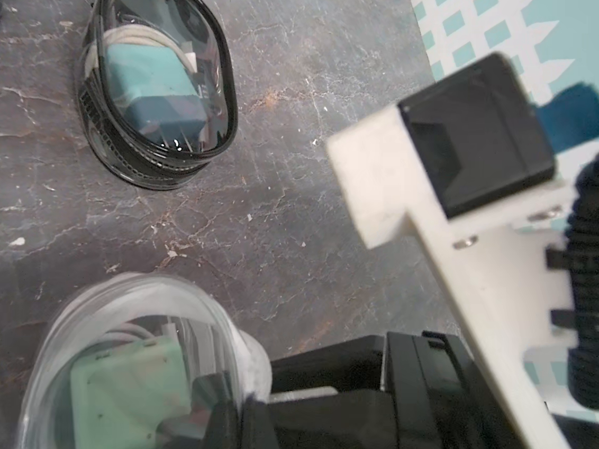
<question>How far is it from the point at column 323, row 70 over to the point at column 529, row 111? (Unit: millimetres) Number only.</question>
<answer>301</answer>
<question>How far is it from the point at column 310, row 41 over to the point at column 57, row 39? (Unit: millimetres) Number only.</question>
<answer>254</answer>
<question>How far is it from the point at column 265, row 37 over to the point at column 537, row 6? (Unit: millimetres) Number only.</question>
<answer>508</answer>
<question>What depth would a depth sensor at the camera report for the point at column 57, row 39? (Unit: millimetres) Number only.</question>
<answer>162</answer>
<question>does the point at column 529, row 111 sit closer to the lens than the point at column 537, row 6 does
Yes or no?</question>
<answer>yes</answer>
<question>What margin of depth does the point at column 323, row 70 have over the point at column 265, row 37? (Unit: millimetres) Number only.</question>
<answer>61</answer>
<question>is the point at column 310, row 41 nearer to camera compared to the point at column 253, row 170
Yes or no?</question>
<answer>no</answer>
